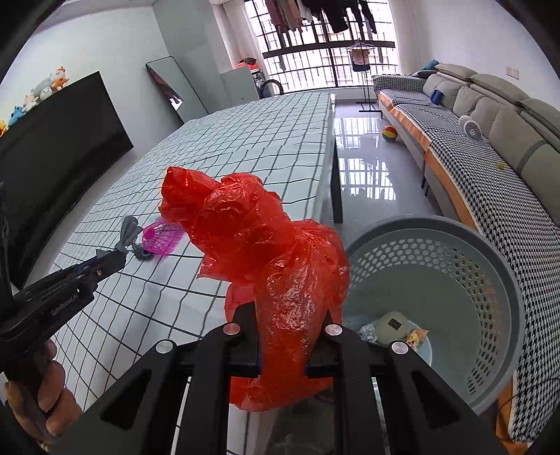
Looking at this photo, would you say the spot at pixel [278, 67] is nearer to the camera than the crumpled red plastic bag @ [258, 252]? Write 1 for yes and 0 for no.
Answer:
0
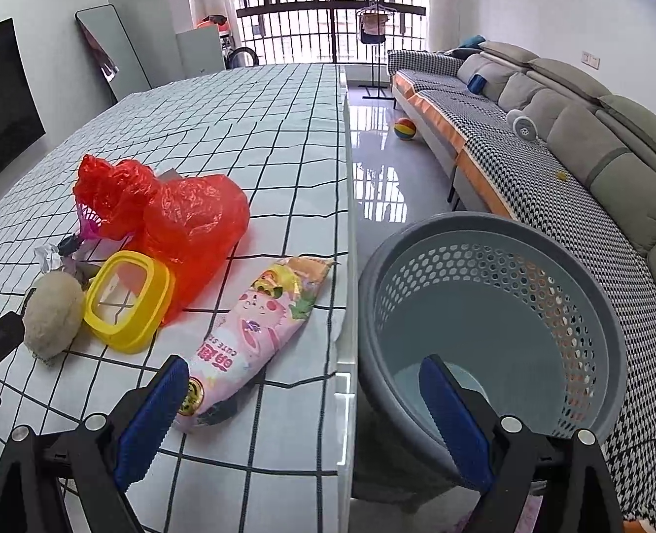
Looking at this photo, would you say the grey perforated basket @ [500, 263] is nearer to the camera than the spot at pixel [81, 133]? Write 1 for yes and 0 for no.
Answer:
1
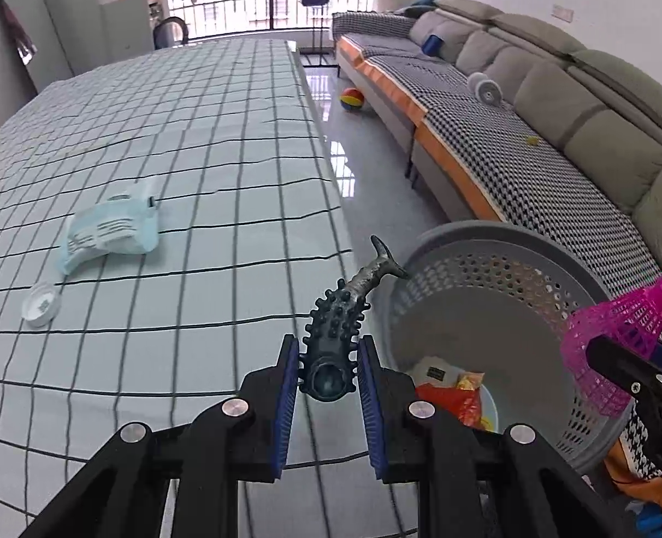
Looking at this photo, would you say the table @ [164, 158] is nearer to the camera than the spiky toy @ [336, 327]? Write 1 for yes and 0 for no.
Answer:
0
